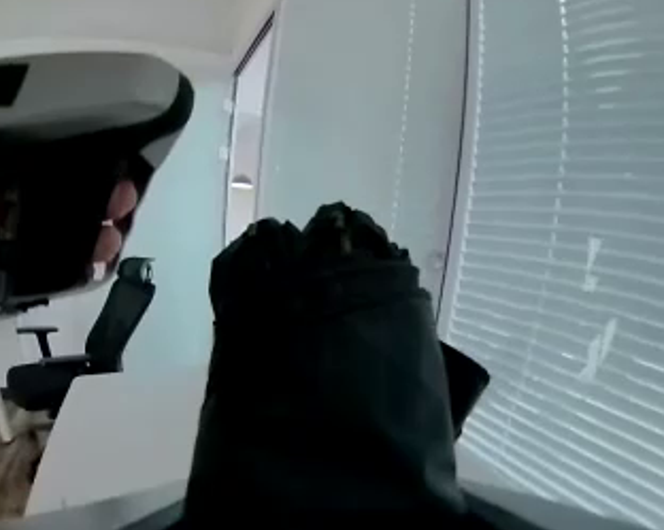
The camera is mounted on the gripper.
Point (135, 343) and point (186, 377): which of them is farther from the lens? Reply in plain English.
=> Between point (186, 377) and point (135, 343), the one that lies farther from the camera is point (135, 343).
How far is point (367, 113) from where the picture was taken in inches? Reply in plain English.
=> The z-distance from the camera to point (367, 113) is 30.7 in.
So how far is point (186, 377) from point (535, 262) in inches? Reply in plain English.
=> The actual distance between point (186, 377) and point (535, 262) is close to 26.1 in.
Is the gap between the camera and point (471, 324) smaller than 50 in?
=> yep
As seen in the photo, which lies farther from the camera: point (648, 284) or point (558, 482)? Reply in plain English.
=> Of point (648, 284) and point (558, 482), the more distant from the viewpoint is point (558, 482).
